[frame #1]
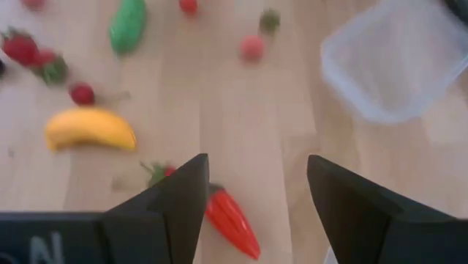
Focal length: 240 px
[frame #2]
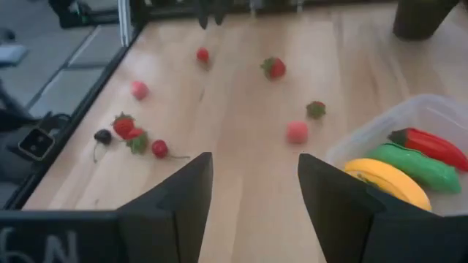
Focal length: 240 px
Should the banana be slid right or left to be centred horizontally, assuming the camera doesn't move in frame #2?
Left
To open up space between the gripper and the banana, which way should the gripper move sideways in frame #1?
Right
